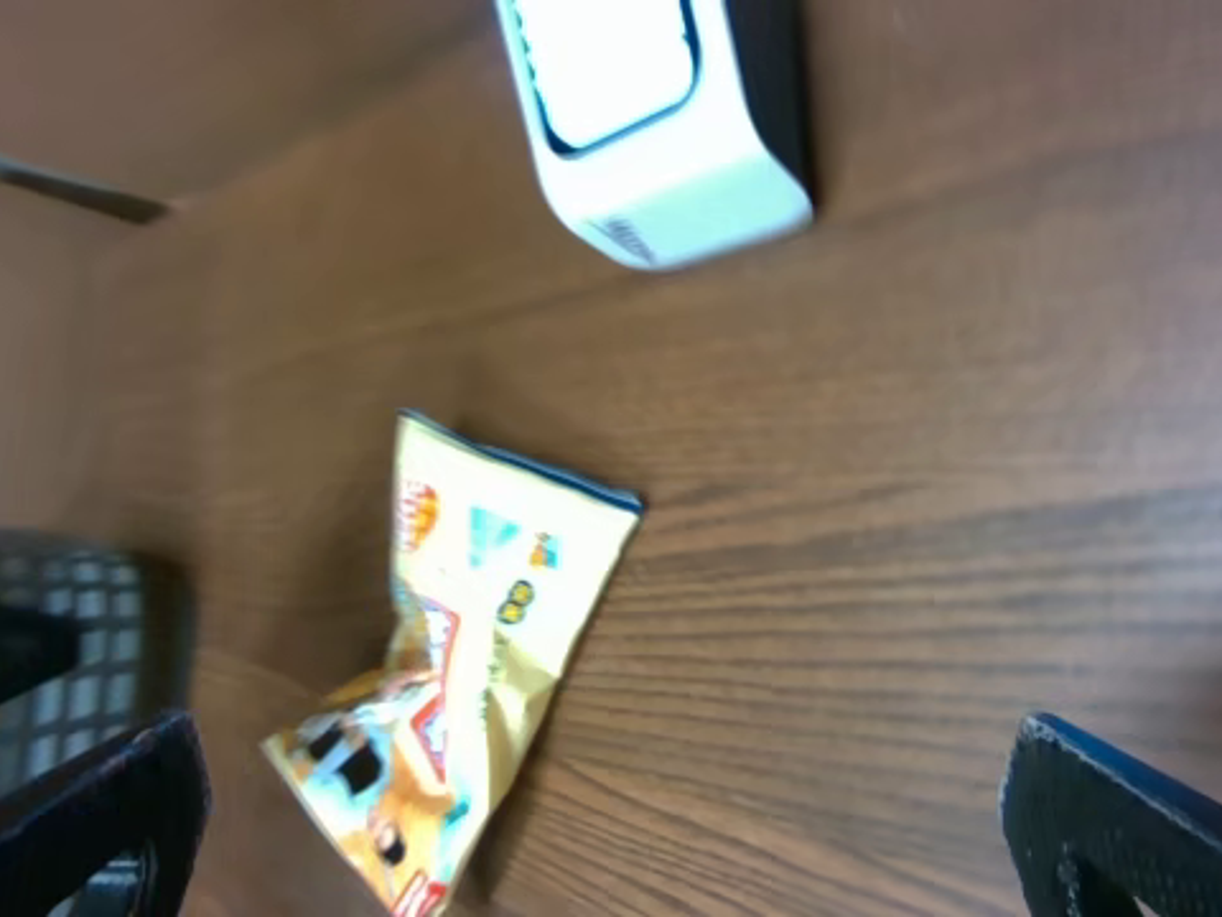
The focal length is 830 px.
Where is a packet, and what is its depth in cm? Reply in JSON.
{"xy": [395, 765], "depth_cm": 37.6}
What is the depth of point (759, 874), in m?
0.288
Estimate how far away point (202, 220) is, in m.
0.706
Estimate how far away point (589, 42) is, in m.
0.282
